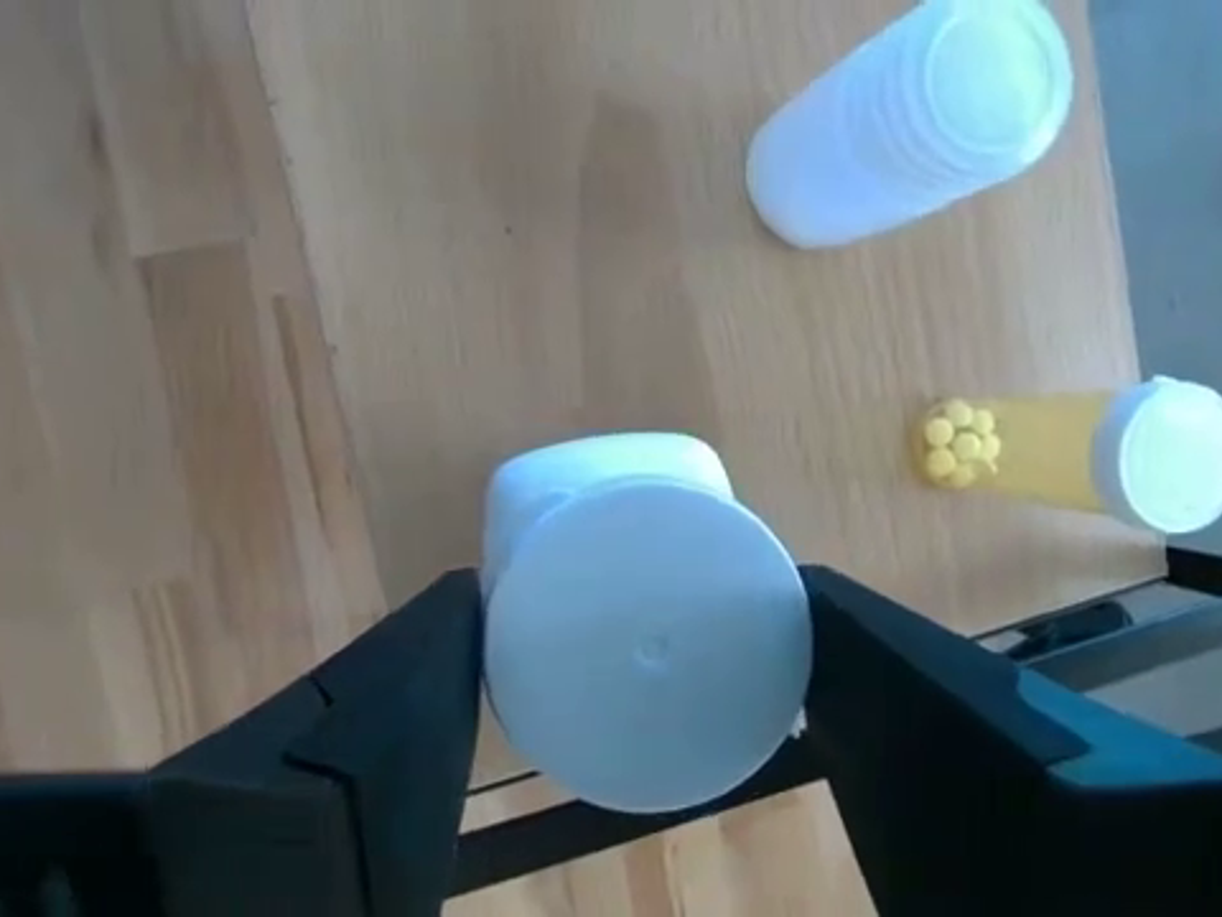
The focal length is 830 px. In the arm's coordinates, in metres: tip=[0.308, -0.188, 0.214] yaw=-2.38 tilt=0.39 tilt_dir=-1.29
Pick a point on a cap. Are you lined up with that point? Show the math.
Cap: at (645, 548)
Going straight down, the gripper lands at: (652, 602)
Offset right in the picture ≈ -0.005 m
Offset up in the picture ≈ 0.009 m
Picture right, in the arm's axes = (cos(yaw), sin(yaw)) = (cos(-2.38), sin(-2.38)) = (-0.724, -0.690)
Picture up, in the arm's axes = (-sin(yaw), cos(yaw)) = (0.690, -0.724)
Move = offset right × picture right + offset up × picture up = -0.005 × (-0.724, -0.690) + 0.009 × (0.690, -0.724) = (0.010, -0.003) m
Target = tip + move = (0.308, -0.188) + (0.010, -0.003) = (0.318, -0.191) m
Distance to move = √(0.010² + (-0.003)²) = 0.010 m
Lined up (within 0.02 m)? 0.010 < 0.02, so yes
